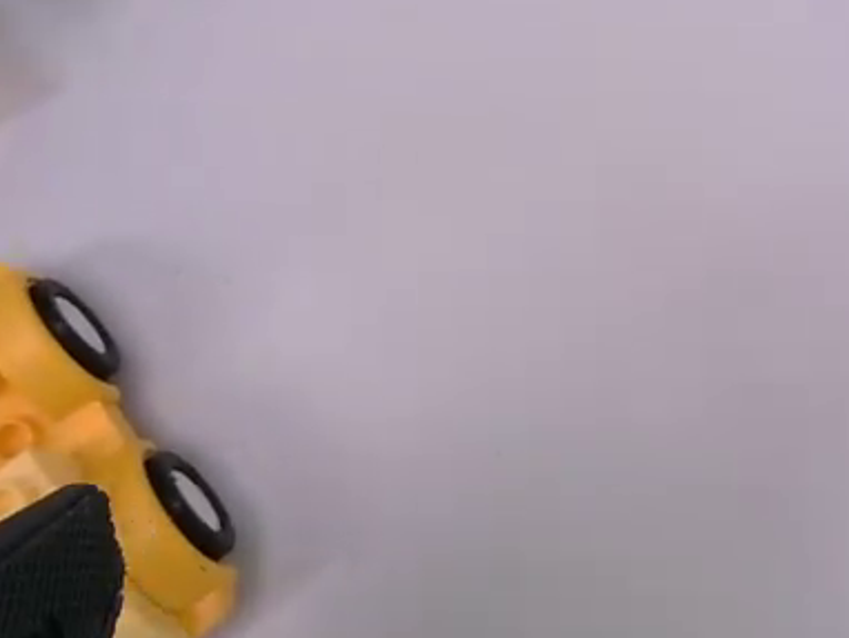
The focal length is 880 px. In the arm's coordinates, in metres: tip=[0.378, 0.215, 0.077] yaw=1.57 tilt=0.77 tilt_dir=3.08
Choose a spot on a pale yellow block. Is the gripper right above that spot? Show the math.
Pale yellow block: at (14, 487)
Where the gripper would land: (506, 512)
Error right in the image ≈ -0.092 m
Error up in the image ≈ 0.005 m
Image right, in the arm's axes = (cos(yaw), sin(yaw)) = (cos(1.57), sin(1.57)) = (0.001, 1.000)
Image up, in the arm's axes = (-sin(yaw), cos(yaw)) = (-1.000, 0.001)
Move = error right · image right + error up · image up = -0.092 · (0.001, 1.000) + 0.005 · (-1.000, 0.001) = (-0.005, -0.092) m
New position = tip + move = (0.378, 0.215) + (-0.005, -0.092) = (0.373, 0.123) m
Distance to move = √((-0.005)² + (-0.092)²) = 0.092 m
Lined up (within 0.02 m)? 0.092 ≥ 0.02, so no
